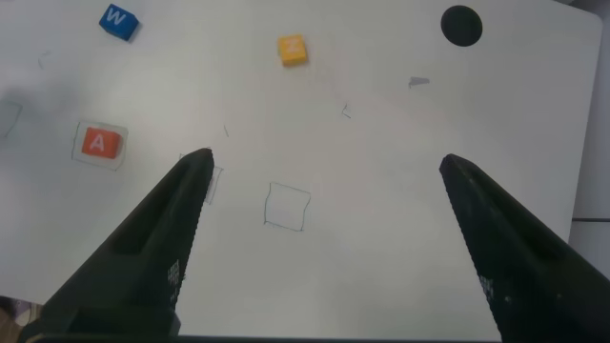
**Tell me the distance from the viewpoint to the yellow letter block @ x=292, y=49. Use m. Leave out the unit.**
0.372

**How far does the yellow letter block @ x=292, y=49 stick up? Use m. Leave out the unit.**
0.017

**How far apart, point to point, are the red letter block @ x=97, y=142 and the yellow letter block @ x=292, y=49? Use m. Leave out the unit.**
0.246

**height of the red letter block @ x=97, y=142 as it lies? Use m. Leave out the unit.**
0.015

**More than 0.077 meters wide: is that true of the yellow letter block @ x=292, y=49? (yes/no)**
No.

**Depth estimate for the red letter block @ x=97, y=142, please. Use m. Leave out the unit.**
0.340

